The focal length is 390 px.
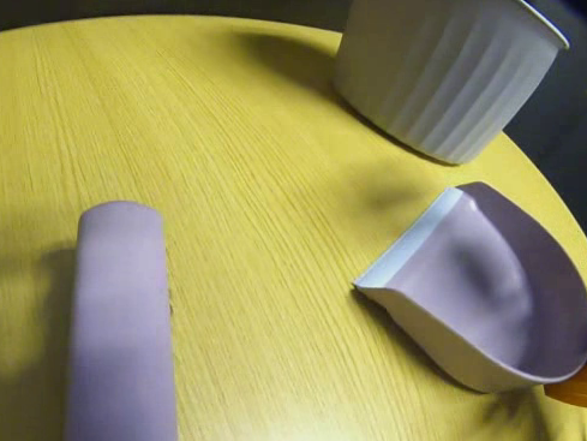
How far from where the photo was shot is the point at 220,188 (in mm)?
215

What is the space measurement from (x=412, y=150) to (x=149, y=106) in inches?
8.70

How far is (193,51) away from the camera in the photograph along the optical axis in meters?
0.340

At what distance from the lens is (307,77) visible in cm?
36.3

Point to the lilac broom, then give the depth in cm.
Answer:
(120,370), 9.0 cm

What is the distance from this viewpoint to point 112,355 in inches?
3.64

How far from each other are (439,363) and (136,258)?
0.171 metres

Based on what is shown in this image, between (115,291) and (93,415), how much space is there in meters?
0.045

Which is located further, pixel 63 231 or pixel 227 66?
pixel 227 66

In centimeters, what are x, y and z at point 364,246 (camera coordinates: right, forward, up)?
(4.2, 22.5, -1.5)

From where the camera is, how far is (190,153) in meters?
0.228

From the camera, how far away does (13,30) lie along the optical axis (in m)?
0.320

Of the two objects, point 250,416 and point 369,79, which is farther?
point 369,79

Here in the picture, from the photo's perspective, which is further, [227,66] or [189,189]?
[227,66]

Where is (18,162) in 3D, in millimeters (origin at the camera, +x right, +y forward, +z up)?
(-153, 181, 47)

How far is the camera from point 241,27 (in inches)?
17.10

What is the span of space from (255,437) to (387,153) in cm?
25.5

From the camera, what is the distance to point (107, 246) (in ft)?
0.386
